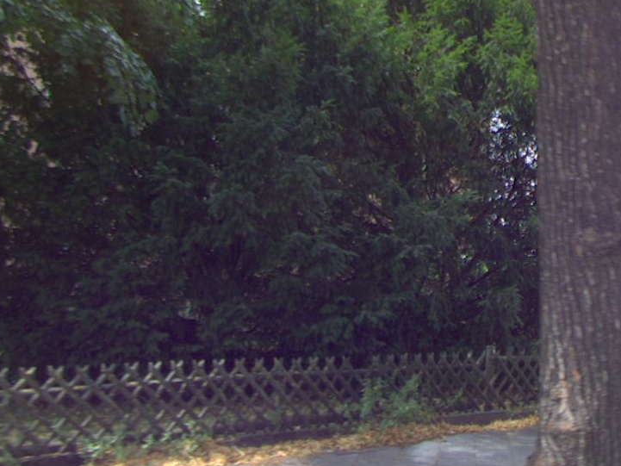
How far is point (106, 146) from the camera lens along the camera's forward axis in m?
8.56

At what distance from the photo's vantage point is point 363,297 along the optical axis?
914 centimetres

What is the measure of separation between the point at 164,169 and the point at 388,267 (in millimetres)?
2677

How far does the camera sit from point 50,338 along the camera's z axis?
9.77m

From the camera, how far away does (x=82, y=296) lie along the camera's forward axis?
8.76 meters

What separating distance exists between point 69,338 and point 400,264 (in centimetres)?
339

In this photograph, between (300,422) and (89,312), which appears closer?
(300,422)

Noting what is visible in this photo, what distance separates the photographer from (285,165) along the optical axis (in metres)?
8.66

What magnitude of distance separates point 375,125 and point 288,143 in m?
1.36

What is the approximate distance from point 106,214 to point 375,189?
2870 mm

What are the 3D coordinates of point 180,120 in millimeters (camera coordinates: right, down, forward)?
(-1304, -1099, 9091)

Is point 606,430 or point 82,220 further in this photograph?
point 82,220

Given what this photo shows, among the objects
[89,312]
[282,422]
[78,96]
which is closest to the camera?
[282,422]

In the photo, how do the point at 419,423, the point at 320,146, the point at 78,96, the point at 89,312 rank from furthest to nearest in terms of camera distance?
the point at 320,146, the point at 78,96, the point at 89,312, the point at 419,423

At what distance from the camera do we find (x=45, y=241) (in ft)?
32.0

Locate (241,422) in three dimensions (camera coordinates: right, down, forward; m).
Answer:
(-0.53, 1.42, 6.67)

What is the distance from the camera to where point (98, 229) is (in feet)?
32.8

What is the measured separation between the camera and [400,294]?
8.75m

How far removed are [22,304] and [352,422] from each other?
4544 millimetres

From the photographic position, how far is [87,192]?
9.03 meters

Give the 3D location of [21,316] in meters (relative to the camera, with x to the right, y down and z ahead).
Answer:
(-2.89, 0.82, 9.06)

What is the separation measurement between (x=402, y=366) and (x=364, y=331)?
5.61 ft

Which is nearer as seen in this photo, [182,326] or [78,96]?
[78,96]
